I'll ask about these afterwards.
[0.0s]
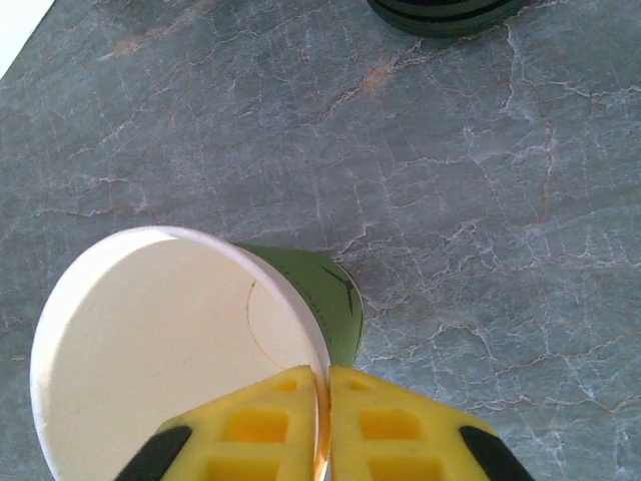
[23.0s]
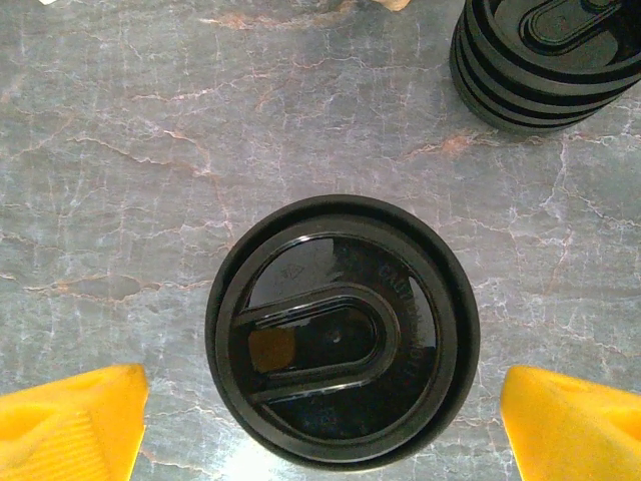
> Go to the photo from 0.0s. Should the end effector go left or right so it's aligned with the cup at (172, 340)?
left
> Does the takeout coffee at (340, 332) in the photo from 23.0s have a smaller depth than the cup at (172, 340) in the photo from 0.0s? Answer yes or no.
Yes
